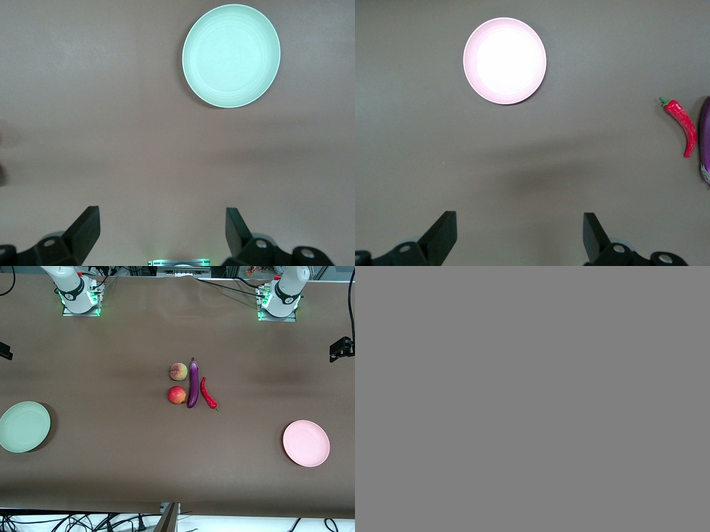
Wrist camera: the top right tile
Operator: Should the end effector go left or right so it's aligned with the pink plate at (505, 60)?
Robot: Left.
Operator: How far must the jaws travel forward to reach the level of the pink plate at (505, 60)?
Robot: 14.9in.
